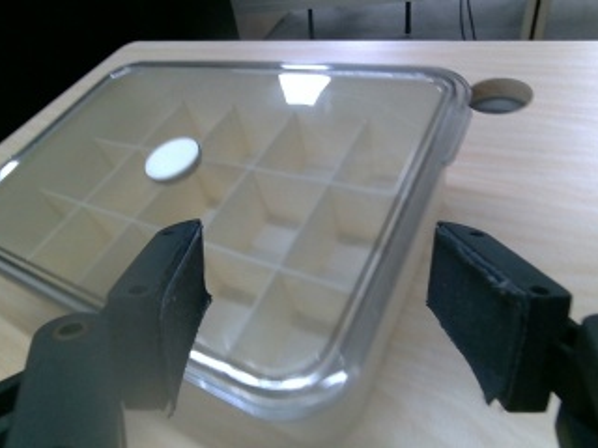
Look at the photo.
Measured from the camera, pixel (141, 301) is 6.6 cm away.
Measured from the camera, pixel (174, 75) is 33.0 cm away.
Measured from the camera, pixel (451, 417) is 19.4 cm away.
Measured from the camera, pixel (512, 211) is 26.0 cm away.
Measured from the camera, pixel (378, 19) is 177.3 cm away.
